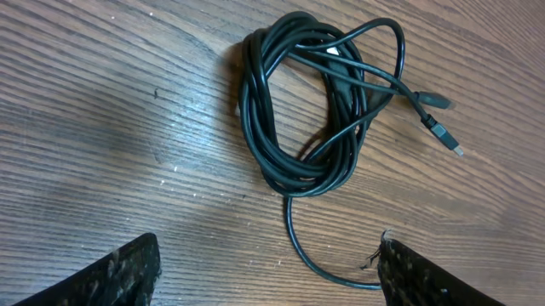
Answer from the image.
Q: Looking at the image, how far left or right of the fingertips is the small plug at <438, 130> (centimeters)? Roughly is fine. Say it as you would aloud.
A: thirteen centimetres to the right
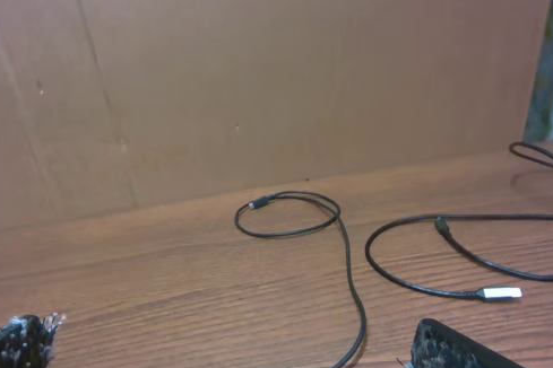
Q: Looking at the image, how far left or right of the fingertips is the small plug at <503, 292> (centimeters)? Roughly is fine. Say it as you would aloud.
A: twenty-four centimetres to the right
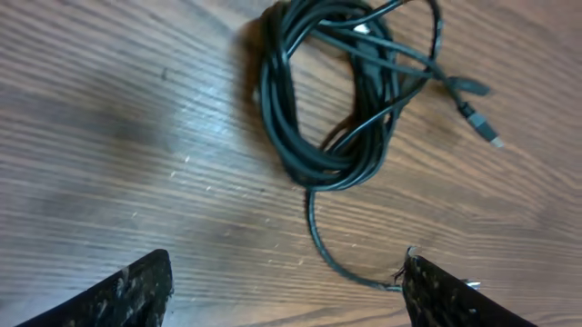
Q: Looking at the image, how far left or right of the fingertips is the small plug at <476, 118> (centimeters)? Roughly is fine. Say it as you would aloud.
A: thirteen centimetres to the right
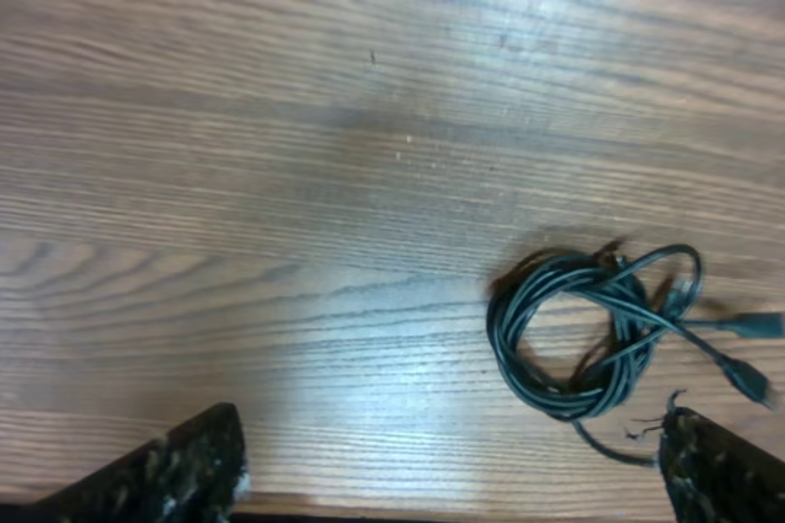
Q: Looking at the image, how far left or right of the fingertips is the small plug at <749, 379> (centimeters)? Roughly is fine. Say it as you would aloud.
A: twenty centimetres to the right
